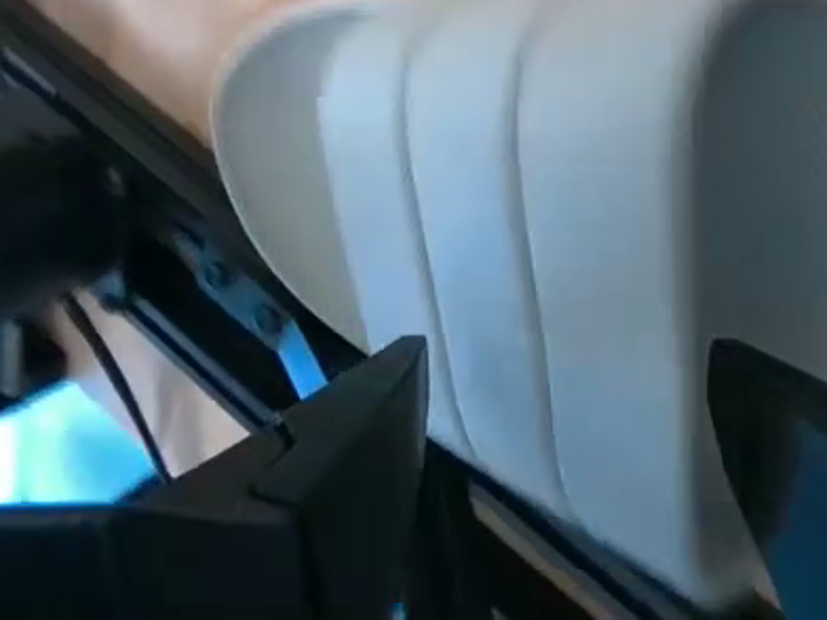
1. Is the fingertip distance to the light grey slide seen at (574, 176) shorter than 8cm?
yep
